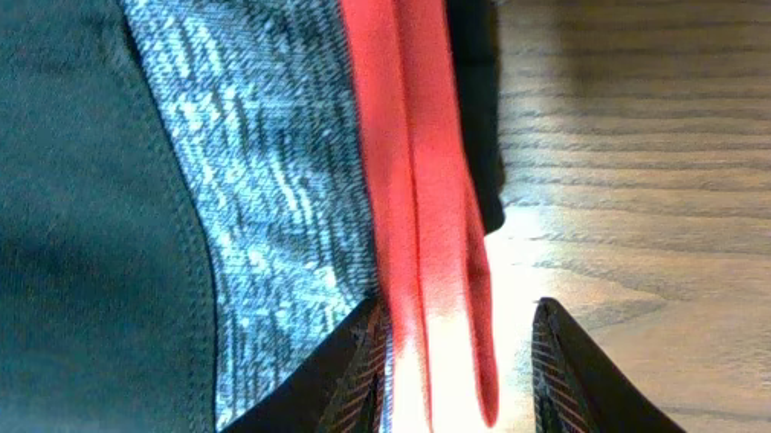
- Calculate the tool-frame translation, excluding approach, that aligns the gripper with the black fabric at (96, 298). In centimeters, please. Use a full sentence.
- To center the black fabric at (96, 298) on the tool axis, the gripper moves 10.5 centimeters to the left and 2.4 centimeters down.
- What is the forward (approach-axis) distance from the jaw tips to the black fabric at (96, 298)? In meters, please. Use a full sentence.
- The forward distance from the fingertips along the gripper's pointing direction to the black fabric at (96, 298) is 0.038 meters.
